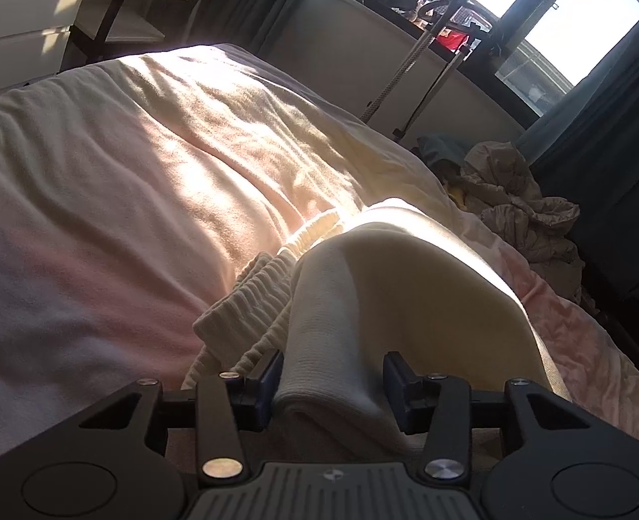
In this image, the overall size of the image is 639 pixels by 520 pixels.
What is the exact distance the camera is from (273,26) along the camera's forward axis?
57.54 inches

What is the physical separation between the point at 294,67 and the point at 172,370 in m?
1.734

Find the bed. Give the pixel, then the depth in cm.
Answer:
(85,214), 20.3 cm

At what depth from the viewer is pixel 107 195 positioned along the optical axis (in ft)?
0.731

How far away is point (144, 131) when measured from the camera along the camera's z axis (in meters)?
0.291

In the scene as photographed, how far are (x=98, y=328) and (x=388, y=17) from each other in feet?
5.674

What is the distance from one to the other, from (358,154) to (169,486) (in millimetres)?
492

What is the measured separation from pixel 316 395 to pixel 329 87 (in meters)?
1.735

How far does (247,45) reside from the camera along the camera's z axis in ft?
5.015

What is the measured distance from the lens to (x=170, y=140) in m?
0.307

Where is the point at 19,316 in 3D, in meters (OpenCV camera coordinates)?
(-0.152, 0.027, 0.144)

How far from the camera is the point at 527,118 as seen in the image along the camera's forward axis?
149.9cm

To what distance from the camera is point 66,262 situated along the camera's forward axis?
17.9 centimetres

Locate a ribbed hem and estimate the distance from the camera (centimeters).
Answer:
(242, 315), 16.9 centimeters

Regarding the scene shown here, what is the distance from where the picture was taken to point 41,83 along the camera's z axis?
0.224 metres

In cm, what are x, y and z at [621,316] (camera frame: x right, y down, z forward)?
(164.2, 29.8, 155.3)

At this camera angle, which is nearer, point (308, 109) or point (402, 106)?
point (308, 109)

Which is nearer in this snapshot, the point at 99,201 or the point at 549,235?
the point at 99,201

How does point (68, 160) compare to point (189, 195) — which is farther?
point (189, 195)

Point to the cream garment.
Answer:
(403, 284)
